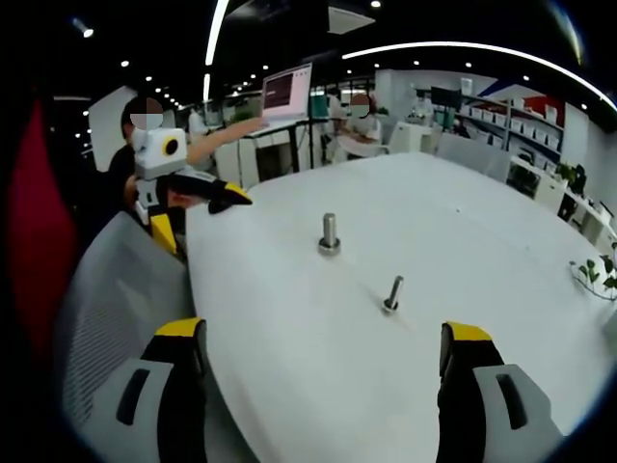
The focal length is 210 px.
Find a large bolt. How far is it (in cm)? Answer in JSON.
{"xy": [329, 243], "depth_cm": 32.3}
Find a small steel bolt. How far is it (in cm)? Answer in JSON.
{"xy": [390, 304], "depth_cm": 22.8}
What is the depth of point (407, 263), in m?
0.30
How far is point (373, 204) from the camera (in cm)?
47.0
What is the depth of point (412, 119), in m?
2.85
